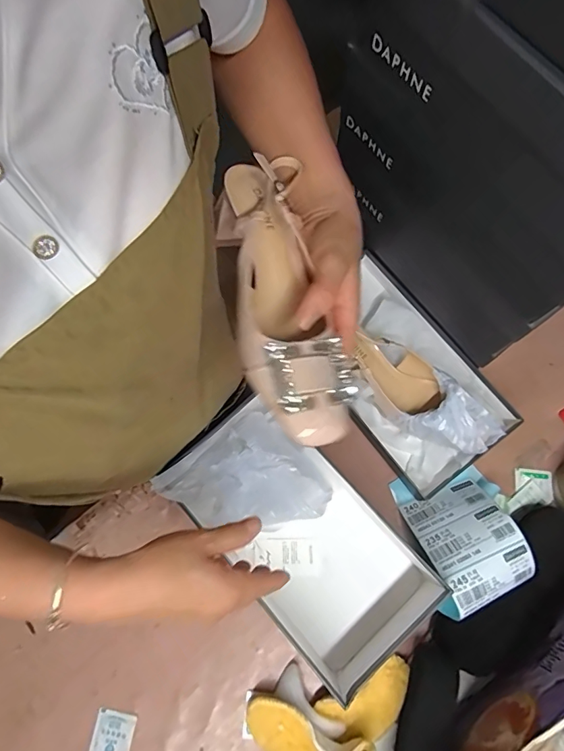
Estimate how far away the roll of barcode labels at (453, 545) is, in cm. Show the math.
Edges: (399, 479), (455, 621)
Real span across the line of sight ≈ 17.5 cm
Span in pixels = sqrt((455 - 399)^2 + (621 - 479)^2) = 153 px
Focal length ≈ 450 px
Depth = focal length * real span / span in pixels = 450 * 17.5 / 153 = 51.5 cm
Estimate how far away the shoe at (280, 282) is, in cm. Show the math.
Edges: (226, 171), (335, 441)
Real span across the line of sight ≈ 22.2 cm
Span in pixels = sqrt((335 - 226)^2 + (441 - 171)^2) = 291 px
Depth = focal length * real span / span in pixels = 450 * 22.2 / 291 = 34.3 cm
